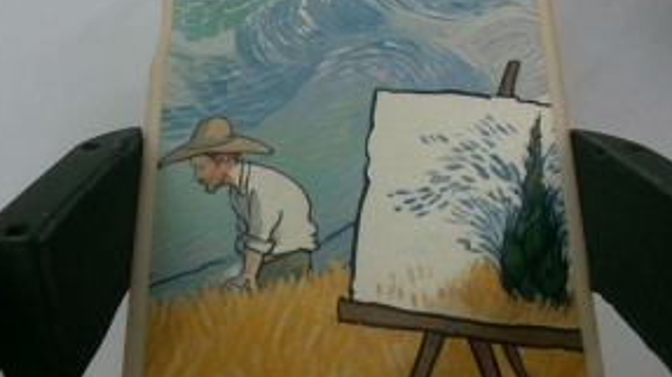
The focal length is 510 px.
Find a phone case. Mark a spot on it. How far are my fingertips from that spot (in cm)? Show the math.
Where the fingertips would meet: at (354, 153), depth ≈ 11.4 cm
Phone case: at (361, 265), depth ≈ 7.7 cm
Ahead = object depth - fingertip depth = 7.7 - 11.4 = -3.7 cm
Right of the fingertips ≈ -0.2 cm
Down from the fingertips ≈ 1.5 cm
Straight-line distance = √(ahead² + right² + down²) = √((-3.7)² + (-0.2)² + 1.5²) = 4.0 cm
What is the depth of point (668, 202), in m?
0.068
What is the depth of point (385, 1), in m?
0.088
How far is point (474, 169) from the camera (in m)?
0.080
